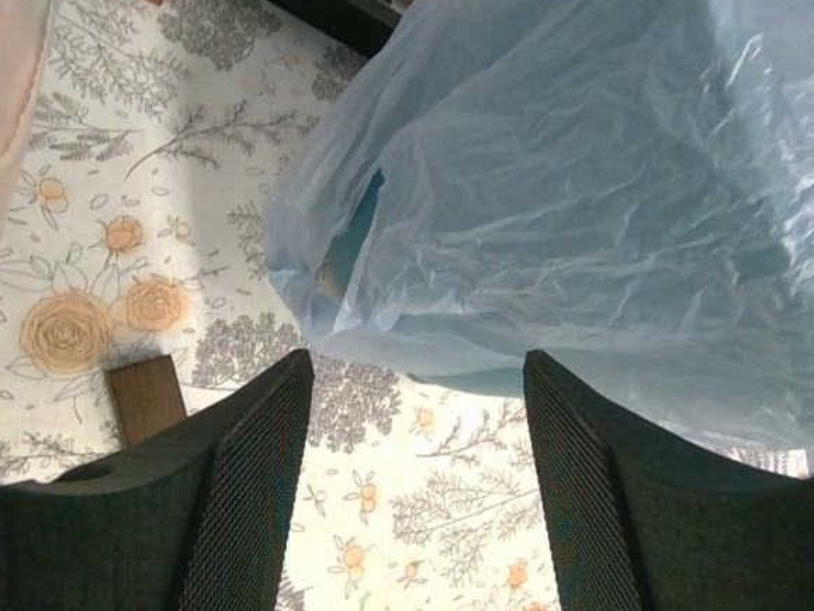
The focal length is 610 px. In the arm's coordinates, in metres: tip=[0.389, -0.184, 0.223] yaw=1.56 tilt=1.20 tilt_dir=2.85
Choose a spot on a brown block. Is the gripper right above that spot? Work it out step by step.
Brown block: pixel (142, 385)
Going straight down, the gripper lands at: (189, 391)
Offset right in the image: about -0.026 m
Offset up in the image: about 0.002 m
Image right, in the arm's axes = (cos(yaw), sin(yaw)) = (cos(1.56), sin(1.56)) = (0.011, 1.000)
Image up, in the arm's axes = (-sin(yaw), cos(yaw)) = (-1.000, 0.011)
Move = offset right * image right + offset up * image up = -0.026 * (0.011, 1.000) + 0.002 * (-1.000, 0.011) = (-0.002, -0.026) m
Target = tip + move = (0.389, -0.184) + (-0.002, -0.026) = (0.387, -0.210) m
Distance to move = sqrt((-0.002)^2 + (-0.026)^2) = 0.026 m
Lined up (within 0.02 m)? 0.026 >= 0.02, so no
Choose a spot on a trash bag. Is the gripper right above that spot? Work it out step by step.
Trash bag: pixel (651, 126)
Going straight down, the gripper lands at: (189, 391)
Offset right in the image: about 0.033 m
Offset up in the image: about 0.052 m
Image right, in the arm's axes = (cos(yaw), sin(yaw)) = (cos(1.56), sin(1.56)) = (0.011, 1.000)
Image up, in the arm's axes = (-sin(yaw), cos(yaw)) = (-1.000, 0.011)
Move = offset right * image right + offset up * image up = 0.033 * (0.011, 1.000) + 0.052 * (-1.000, 0.011) = (-0.052, 0.034) m
Target = tip + move = (0.389, -0.184) + (-0.052, 0.034) = (0.337, -0.150) m
Distance to move = sqrt((-0.052)^2 + 0.034^2) = 0.062 m
Lined up (within 0.02 m)? 0.062 >= 0.02, so no
